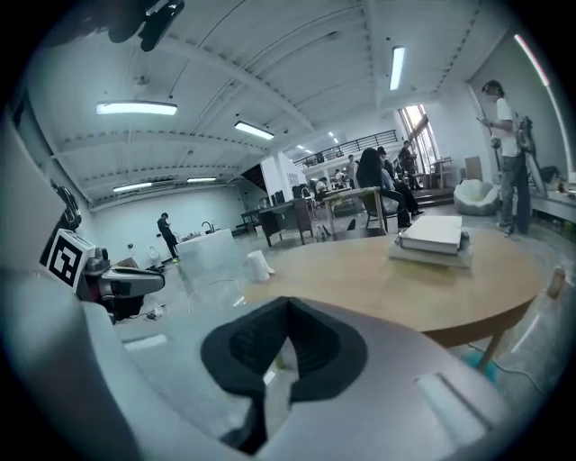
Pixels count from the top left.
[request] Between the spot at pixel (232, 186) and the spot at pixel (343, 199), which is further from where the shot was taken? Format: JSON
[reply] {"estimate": "spot at pixel (232, 186)"}
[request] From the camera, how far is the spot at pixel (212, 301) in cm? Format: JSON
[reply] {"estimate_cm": 120}
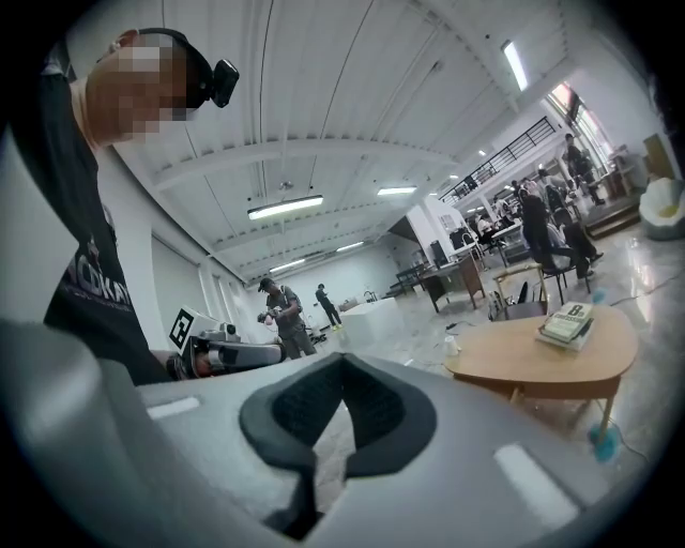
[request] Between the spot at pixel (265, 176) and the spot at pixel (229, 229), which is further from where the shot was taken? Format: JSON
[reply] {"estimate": "spot at pixel (229, 229)"}
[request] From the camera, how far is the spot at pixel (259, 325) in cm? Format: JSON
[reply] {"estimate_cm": 451}
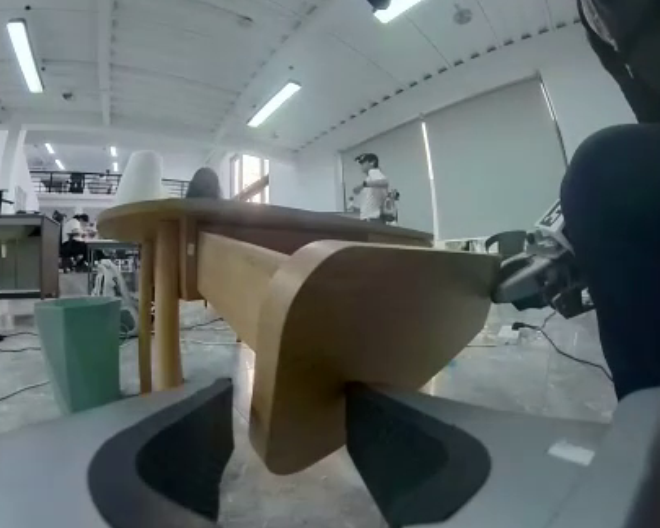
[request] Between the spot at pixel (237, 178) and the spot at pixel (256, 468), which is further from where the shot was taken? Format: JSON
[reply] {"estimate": "spot at pixel (237, 178)"}
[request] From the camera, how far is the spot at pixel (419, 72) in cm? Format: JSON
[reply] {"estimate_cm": 292}
